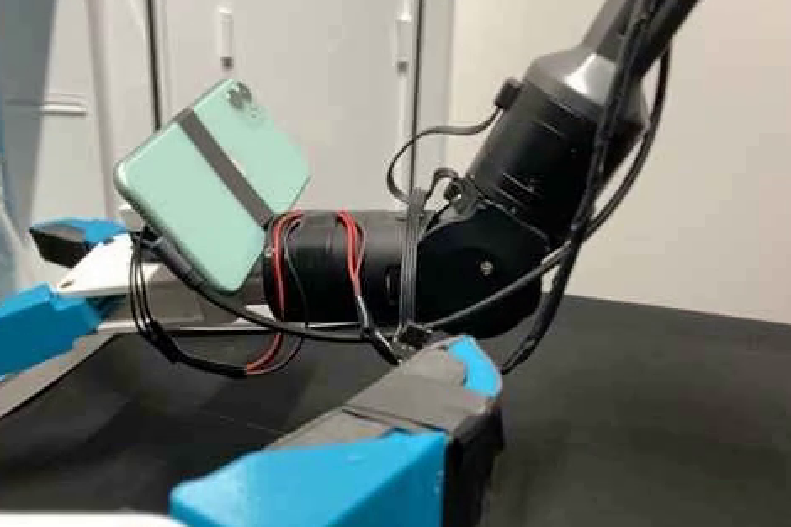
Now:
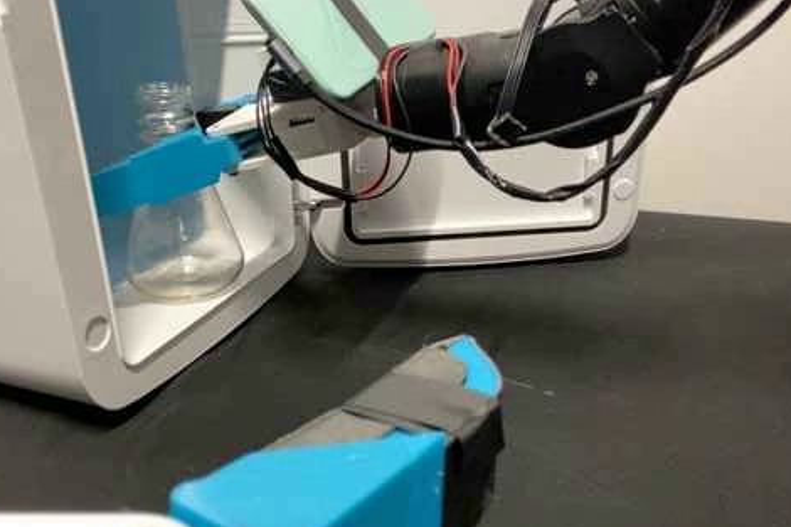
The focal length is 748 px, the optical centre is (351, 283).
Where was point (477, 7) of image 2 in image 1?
[286, 97]
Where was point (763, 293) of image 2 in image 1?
[532, 358]
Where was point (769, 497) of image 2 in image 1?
out of view
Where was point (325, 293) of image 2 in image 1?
[139, 357]
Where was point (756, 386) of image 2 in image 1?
[510, 440]
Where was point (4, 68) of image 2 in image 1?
out of view
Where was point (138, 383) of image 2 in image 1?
out of view
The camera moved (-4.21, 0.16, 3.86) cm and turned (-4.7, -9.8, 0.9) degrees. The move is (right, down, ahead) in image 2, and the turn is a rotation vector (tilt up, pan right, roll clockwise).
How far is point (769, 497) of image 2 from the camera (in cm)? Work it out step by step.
Match in image 1: out of view, so can't triangulate
Depth ≈ 34.2 cm
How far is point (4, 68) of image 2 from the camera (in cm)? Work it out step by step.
Match in image 1: out of view, so can't triangulate
Depth ≈ 32.8 cm
